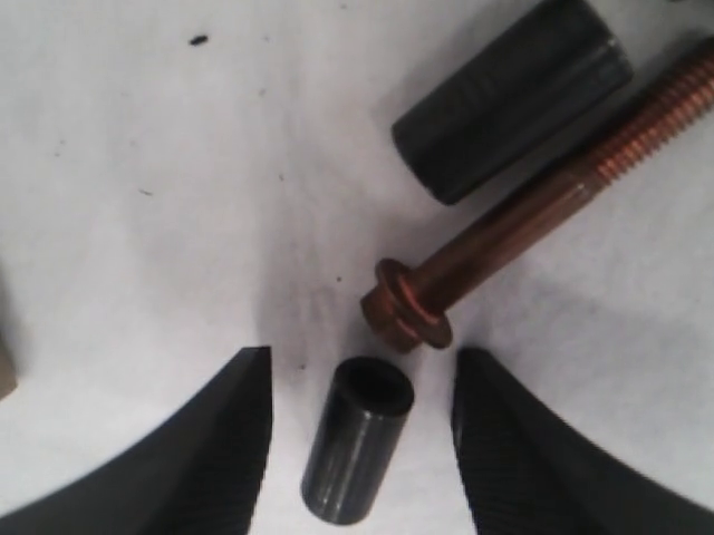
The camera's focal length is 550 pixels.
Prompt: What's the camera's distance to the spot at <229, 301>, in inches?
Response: The depth is 5.2 inches.

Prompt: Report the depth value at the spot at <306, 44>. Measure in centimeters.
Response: Around 10.6 centimeters.

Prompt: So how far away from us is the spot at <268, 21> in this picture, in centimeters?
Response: 10.6 centimeters.

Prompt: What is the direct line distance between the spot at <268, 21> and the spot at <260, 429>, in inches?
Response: Around 3.1 inches, point to point.

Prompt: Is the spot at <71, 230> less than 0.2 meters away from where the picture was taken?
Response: yep

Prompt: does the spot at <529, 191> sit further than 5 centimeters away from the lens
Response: yep

